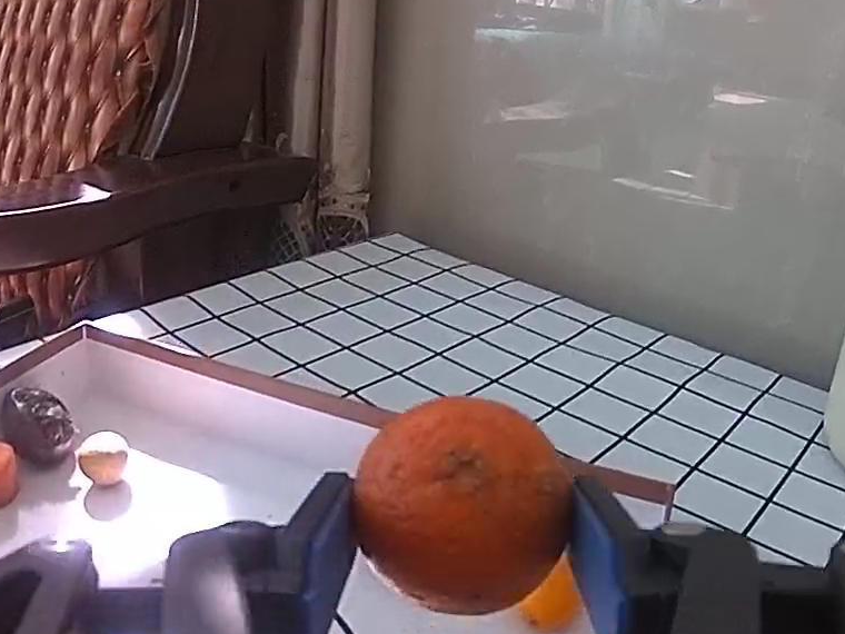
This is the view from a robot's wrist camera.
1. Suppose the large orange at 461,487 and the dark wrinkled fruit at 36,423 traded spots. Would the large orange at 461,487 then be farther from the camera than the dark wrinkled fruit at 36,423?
yes
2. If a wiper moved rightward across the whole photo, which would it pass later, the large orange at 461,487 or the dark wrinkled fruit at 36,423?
the large orange
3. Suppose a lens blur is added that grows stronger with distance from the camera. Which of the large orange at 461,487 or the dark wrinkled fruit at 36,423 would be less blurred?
the large orange
